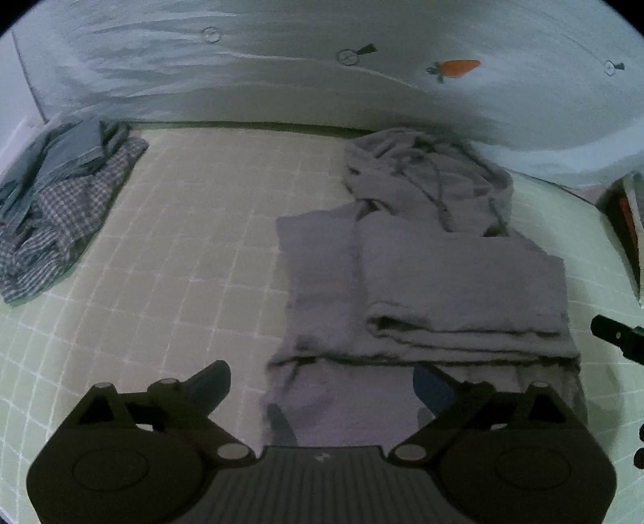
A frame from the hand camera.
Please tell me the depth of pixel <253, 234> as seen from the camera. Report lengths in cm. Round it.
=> 30 cm.
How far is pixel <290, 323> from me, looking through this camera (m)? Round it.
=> 0.23 m.
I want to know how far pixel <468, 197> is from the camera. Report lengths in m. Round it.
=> 0.35 m.
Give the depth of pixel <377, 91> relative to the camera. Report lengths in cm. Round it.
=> 34 cm.
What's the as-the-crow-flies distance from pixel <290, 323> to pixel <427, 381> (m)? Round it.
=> 0.13 m.
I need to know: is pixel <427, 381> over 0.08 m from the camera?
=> Yes.
